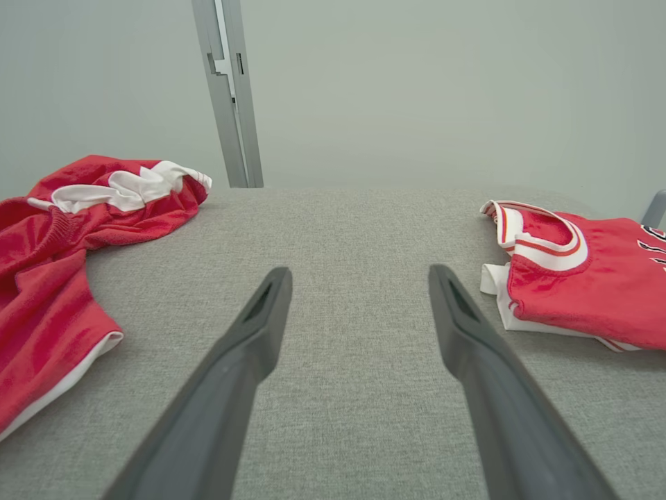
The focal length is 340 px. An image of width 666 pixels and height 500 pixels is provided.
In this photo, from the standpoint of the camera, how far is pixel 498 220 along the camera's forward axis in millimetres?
309

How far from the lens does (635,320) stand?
0.200m

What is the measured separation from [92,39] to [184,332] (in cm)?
67.1

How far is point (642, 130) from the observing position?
27.14 inches

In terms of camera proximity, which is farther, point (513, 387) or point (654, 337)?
point (654, 337)

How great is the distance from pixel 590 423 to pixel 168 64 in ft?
2.560

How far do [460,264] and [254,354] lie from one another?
0.252 metres

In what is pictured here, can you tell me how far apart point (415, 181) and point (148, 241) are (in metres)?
0.585

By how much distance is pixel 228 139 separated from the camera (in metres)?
0.720

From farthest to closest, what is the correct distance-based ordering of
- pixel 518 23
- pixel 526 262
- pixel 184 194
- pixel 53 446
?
pixel 518 23 → pixel 184 194 → pixel 526 262 → pixel 53 446

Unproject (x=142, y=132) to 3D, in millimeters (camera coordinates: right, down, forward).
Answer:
(-391, -242, 713)

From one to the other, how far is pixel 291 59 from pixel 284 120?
11.3cm

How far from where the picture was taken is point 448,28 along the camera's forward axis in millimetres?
601

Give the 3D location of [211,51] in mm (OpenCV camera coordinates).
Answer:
(-223, -364, 628)

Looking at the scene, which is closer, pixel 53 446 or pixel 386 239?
pixel 53 446

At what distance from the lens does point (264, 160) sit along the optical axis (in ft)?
2.454

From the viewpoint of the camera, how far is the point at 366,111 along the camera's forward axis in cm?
68.4

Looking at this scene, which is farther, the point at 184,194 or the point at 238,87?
the point at 238,87

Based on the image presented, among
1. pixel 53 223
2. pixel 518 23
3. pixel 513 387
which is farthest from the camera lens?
pixel 518 23

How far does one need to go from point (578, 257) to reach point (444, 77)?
52.1cm

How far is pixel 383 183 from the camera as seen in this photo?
77.1 cm

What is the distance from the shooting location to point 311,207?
39.2 centimetres

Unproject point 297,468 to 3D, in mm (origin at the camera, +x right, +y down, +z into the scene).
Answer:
(-18, 109, 171)
